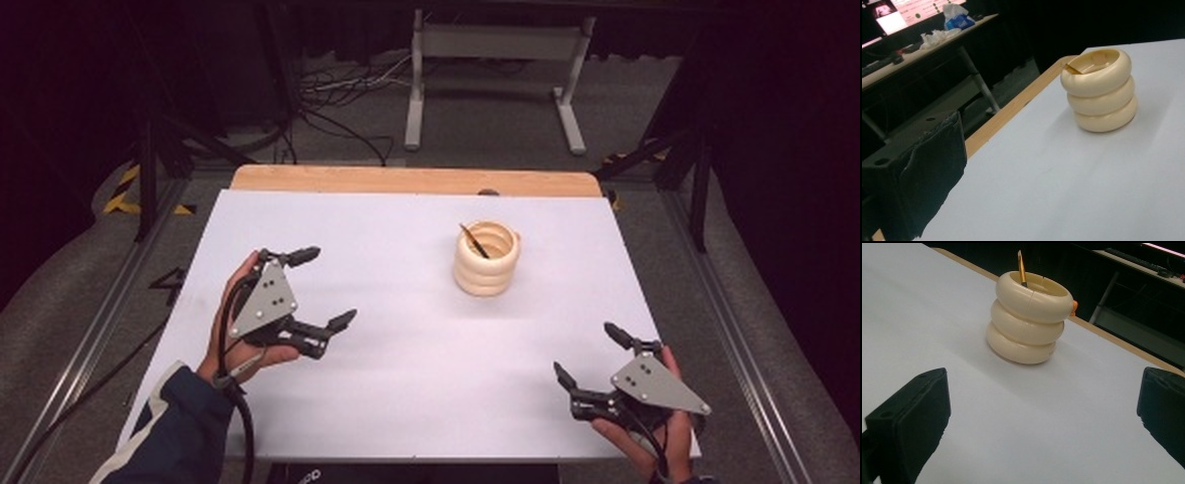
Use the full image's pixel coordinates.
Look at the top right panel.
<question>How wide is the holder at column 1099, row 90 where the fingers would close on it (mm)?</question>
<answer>98 millimetres</answer>
